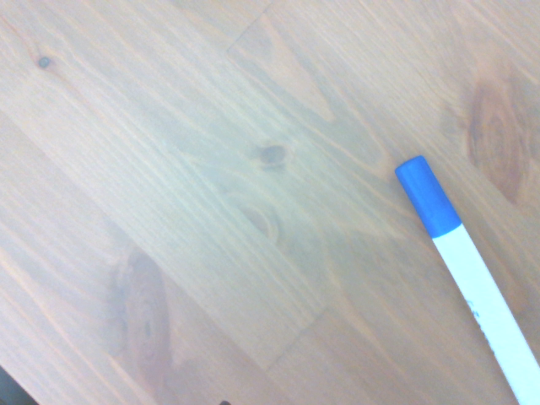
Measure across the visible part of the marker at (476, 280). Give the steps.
True size ≈ 1.5 cm
Edges: (460, 290), (489, 274)
Size in pixels = √((489 - 460)² + (290 - 274)²) = 33 px
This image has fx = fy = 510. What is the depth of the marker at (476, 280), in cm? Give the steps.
Distance from the camera = focal length · true size / size in pixels = 510 · 1.5 / 33 = 23.2 cm
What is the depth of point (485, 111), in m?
0.24
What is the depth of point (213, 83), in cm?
24.0
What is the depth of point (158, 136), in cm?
24.2
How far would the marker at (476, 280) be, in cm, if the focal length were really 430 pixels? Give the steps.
Distance from the camera = focal length · true size / size in pixels = 430 · 1.5 / 33 = 19.5 cm
